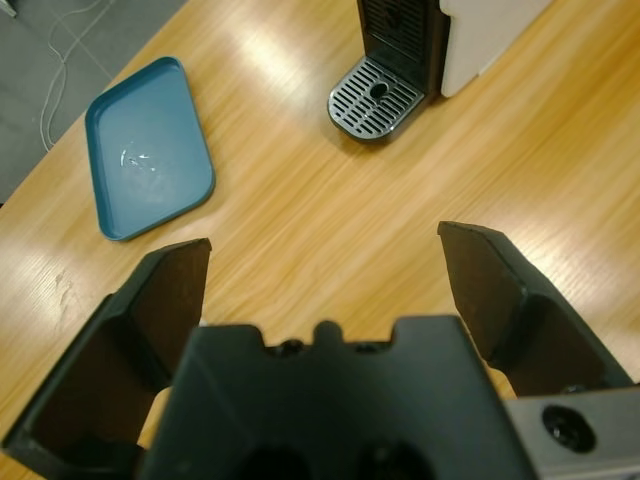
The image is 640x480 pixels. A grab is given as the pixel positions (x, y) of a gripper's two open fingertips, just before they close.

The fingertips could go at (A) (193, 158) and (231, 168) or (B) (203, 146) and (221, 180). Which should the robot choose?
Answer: A

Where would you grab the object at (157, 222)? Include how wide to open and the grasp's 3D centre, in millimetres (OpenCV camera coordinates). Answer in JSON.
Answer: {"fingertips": [[195, 193], [213, 202]], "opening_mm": 29, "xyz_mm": [-147, -73, 358]}

